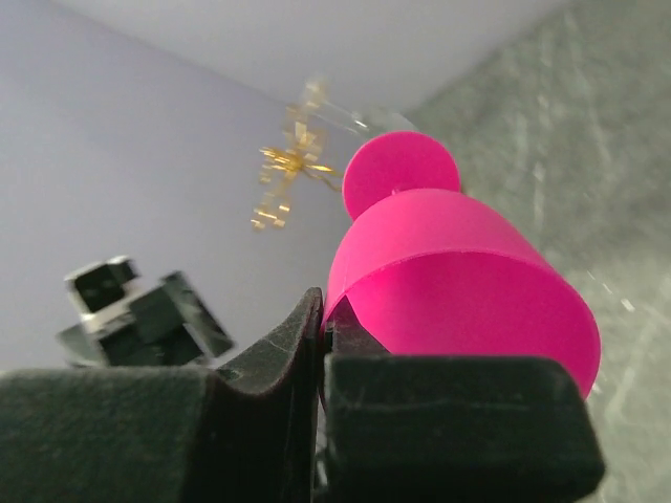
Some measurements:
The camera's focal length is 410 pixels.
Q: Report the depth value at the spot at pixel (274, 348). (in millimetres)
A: roughly 89 millimetres
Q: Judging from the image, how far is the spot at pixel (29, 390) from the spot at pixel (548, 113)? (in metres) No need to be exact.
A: roughly 0.68 metres
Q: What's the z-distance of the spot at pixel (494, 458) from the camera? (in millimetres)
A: roughly 30 millimetres
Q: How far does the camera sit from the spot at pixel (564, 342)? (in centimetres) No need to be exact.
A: roughly 13 centimetres
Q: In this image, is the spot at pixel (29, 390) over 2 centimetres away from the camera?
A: yep
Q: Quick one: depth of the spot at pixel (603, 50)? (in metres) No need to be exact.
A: roughly 0.54 metres
